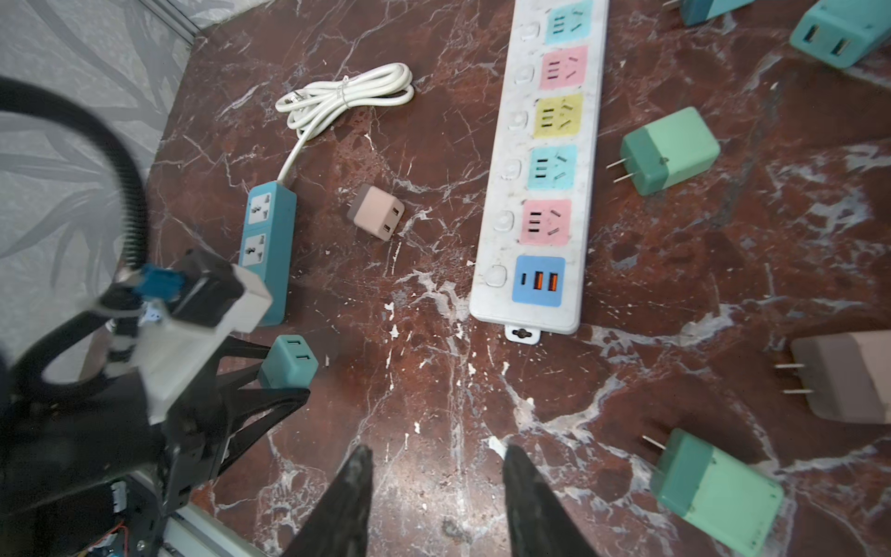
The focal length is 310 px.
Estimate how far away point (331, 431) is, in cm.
30.7
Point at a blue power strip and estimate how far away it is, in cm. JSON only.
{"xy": [270, 211], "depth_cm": 37.1}
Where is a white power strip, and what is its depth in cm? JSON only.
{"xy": [527, 287], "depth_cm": 23.2}
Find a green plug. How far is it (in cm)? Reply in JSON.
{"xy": [703, 484], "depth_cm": 17.4}
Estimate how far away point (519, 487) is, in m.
0.077
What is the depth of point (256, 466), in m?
0.335
